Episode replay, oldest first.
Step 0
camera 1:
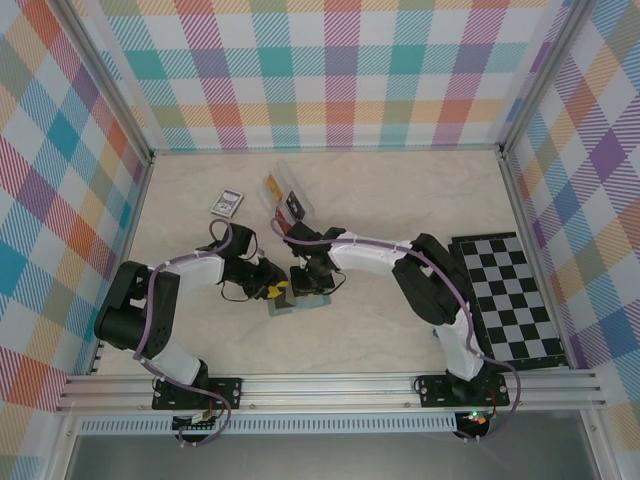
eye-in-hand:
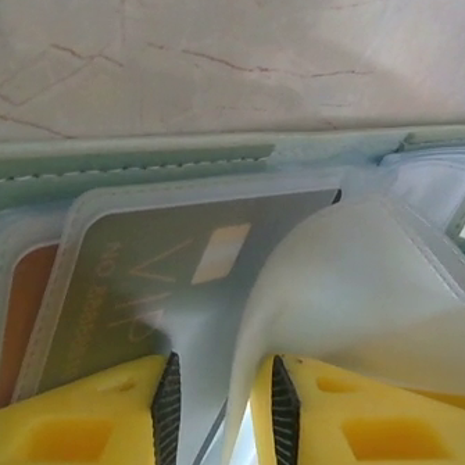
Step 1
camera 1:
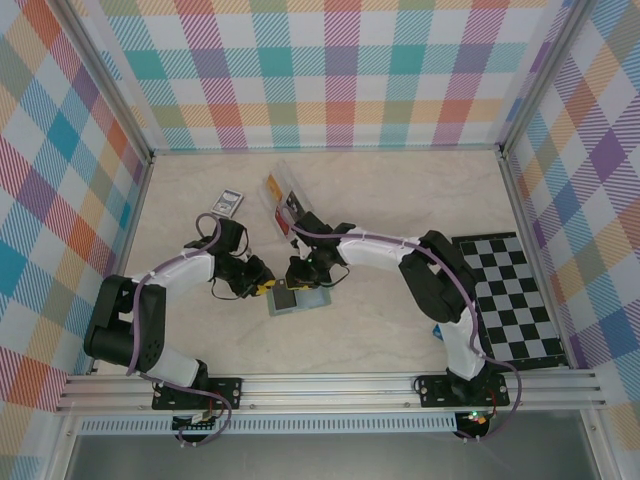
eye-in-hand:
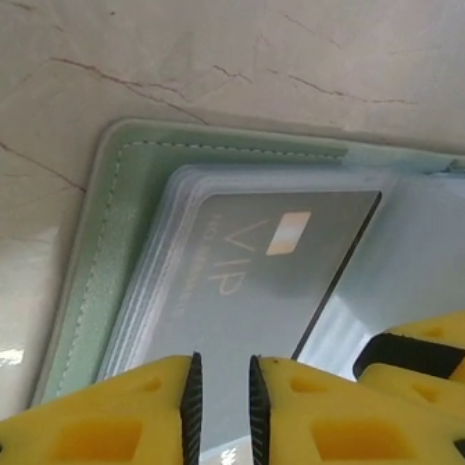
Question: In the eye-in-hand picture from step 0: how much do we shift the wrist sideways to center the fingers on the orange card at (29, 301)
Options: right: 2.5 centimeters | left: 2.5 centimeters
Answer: left: 2.5 centimeters

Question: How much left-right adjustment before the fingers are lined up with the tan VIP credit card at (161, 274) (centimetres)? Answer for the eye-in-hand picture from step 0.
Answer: Left: 1.0 centimeters.

